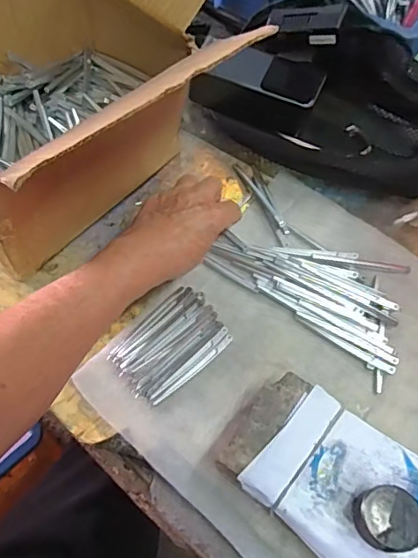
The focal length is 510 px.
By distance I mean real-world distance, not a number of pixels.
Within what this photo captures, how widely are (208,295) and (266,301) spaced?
52mm

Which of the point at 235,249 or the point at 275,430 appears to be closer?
the point at 275,430

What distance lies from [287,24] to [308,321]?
0.297 metres

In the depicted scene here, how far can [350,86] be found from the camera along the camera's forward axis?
58.1 cm

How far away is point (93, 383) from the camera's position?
1.349 ft

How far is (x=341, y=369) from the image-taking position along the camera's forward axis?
17.78 inches

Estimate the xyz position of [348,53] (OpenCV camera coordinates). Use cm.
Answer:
(14.2, -23.6, 56.3)

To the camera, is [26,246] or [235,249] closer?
[26,246]

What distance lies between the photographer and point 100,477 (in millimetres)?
457

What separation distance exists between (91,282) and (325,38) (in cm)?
34.8

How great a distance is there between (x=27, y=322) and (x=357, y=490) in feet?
0.822

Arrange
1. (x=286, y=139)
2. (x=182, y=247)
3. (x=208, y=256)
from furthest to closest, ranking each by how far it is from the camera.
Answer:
(x=286, y=139) > (x=208, y=256) > (x=182, y=247)

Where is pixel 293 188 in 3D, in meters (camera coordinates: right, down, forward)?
(0.080, -0.091, 0.529)

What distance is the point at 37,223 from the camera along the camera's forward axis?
0.401 m

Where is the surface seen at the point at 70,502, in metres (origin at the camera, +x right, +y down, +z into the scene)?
(-0.121, 0.194, 0.431)

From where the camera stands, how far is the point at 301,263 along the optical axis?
0.479 meters

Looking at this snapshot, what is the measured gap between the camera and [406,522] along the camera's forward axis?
0.345m

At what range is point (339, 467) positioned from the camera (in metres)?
0.374

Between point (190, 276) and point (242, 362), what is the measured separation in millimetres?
91

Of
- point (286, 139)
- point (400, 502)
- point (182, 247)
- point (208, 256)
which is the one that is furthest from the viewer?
point (286, 139)

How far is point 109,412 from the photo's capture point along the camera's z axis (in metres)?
0.402

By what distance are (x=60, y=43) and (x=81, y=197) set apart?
17.4 centimetres
